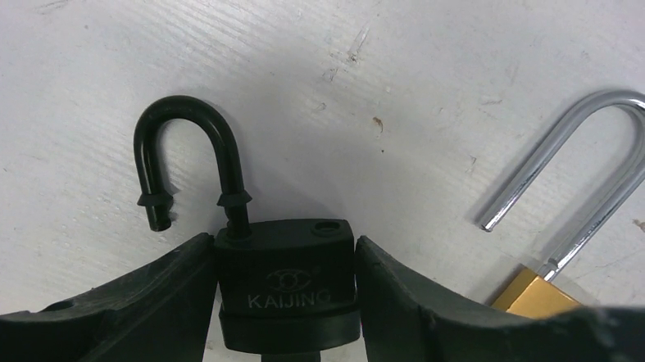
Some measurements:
forward reach from the gripper tips to the curved black shackle (centimeters): 2.5
sideways alignment to the black padlock at (x=283, y=260) (centimeters): 0.1 to the right
the brass padlock at (x=533, y=299) depth (centimeters): 15.8
L/R of the curved black shackle w.r.t. gripper: left
the brass padlock at (x=533, y=299) offset left or right of the fingertips (centimeters): 11.2 to the right
